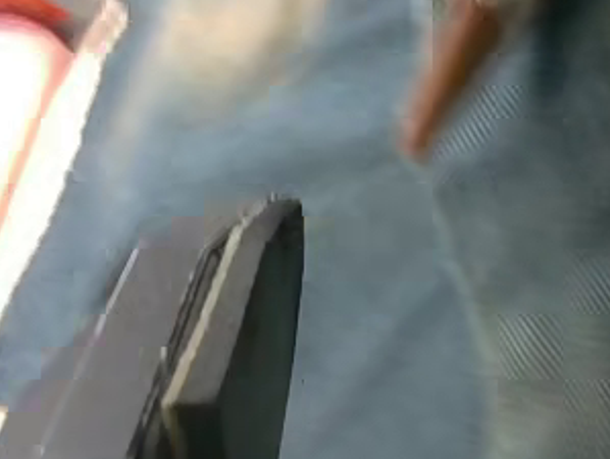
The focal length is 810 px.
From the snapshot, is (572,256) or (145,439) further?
(572,256)

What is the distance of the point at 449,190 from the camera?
143 mm

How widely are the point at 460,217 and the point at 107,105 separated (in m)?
0.287

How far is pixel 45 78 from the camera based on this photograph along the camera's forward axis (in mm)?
494

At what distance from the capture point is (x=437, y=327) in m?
0.147

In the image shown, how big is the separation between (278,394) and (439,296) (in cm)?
6.6

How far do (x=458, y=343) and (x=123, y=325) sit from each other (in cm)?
8.2

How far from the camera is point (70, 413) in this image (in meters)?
0.064

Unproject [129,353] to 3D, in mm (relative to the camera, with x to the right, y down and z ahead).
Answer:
(-14, 10, 68)

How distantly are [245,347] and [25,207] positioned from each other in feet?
1.347

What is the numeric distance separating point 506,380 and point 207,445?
72 mm

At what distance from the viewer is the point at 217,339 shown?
0.068 metres

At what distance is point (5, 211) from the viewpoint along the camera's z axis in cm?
45.8

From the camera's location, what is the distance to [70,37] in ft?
1.682

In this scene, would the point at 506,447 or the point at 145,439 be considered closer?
the point at 145,439

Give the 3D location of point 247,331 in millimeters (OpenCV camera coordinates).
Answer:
(-5, 9, 72)

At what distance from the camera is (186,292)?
73 millimetres

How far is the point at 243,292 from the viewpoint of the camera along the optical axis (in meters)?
0.073

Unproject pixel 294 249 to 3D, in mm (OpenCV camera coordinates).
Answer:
(-1, 3, 107)

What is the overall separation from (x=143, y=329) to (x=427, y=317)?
0.292 ft
